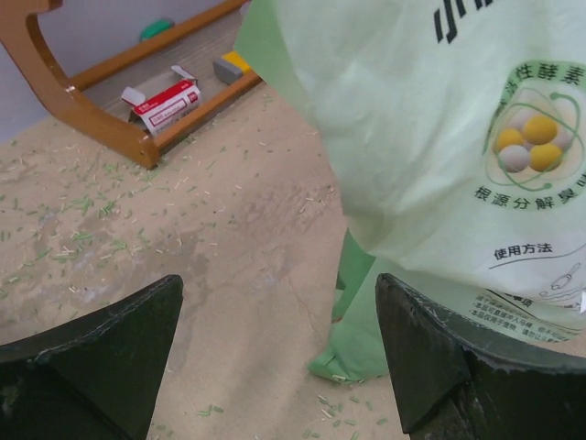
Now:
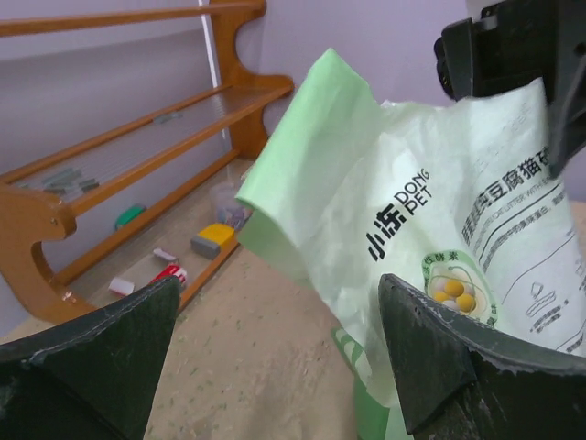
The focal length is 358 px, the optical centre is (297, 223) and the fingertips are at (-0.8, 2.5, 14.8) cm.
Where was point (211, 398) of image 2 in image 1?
[202, 215]
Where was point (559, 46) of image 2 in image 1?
out of view
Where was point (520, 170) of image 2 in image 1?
out of view
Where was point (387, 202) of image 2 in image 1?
out of view
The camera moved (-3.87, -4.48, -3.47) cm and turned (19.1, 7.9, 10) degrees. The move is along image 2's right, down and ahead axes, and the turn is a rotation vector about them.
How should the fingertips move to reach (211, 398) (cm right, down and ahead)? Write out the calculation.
Match in image 1: (202, 215)
Lens distortion: small
Corrected for the turn = (202, 215) rotated by (-19.1, -7.9, -10) degrees = (150, 364)
Disparity in x = 150 − 211 = -61 px
Pixels from centre = 150 − 297 = -147 px
Depth = (focal length × move right − pixels from centre × move ahead) / disparity = (358 × (-3.87) − (-147) × (-3.47)) / (-61) = (-1385.46 − 510.09) / (-61) = -1895.55 / (-61) = 31.1 cm
Right of the camera ≈ -7.6 cm
Down from the camera ≈ 15.4 cm
From the fingertips = (right, down, depth) − fingertips = (-7.6, 15.4, 31.1) − (-0.8, 2.5, 14.8) = (-6.8, 12.9, 16.3) cm
Would closing now pinch that exact spot? no
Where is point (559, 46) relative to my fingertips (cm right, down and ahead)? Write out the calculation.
Match in image 1: out of view, so can't triangulate
Estimated depth ≈ 22.7 cm
Right of the camera ≈ 16.9 cm
Down from the camera ≈ -11.4 cm
From the fingertips = (right, down, depth) − fingertips = (16.9, -11.4, 22.7) − (-0.8, 2.5, 14.8) = (17.7, -13.9, 7.9) cm
Would closing now pinch that exact spot? no
